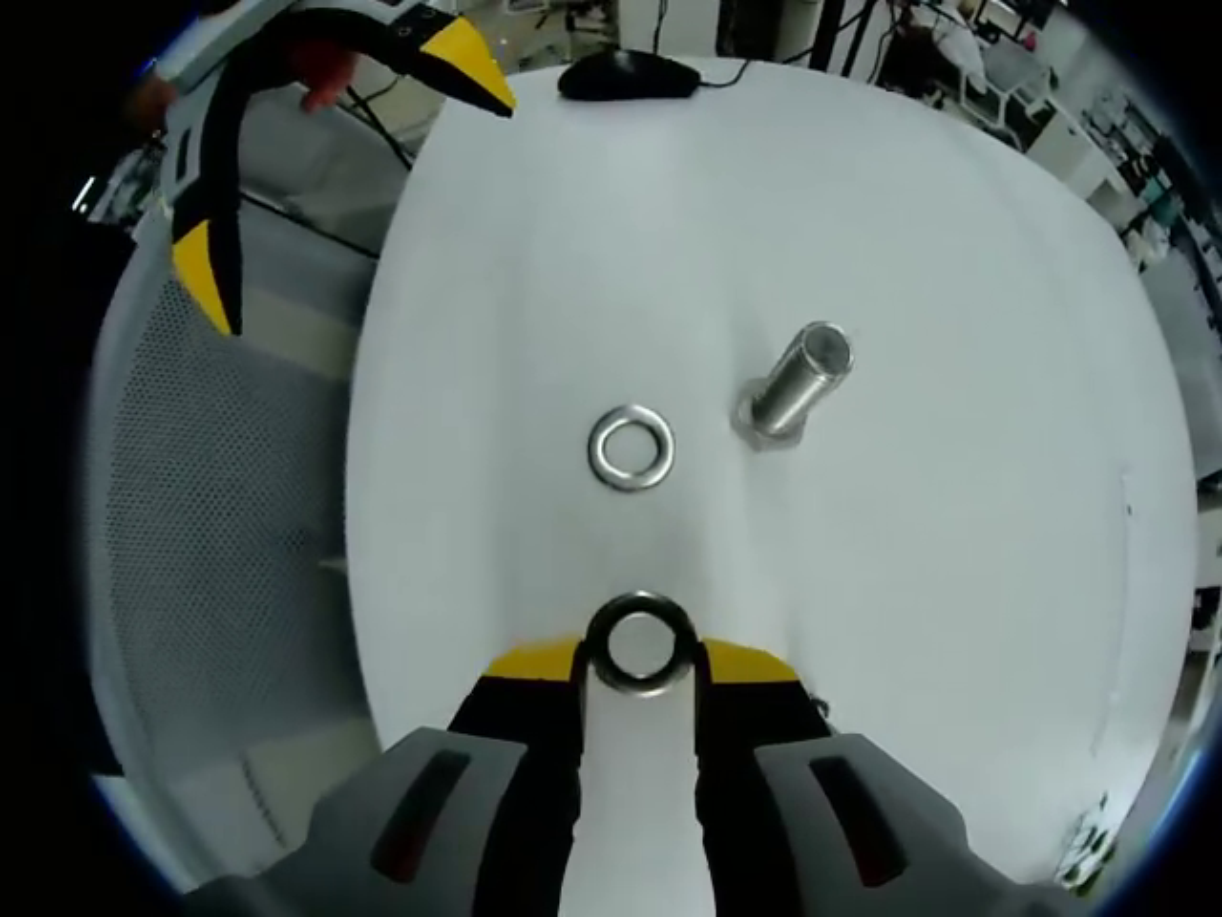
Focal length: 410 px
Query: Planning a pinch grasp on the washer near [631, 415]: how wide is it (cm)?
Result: 3.6 cm.
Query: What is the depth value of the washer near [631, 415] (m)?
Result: 0.171 m.
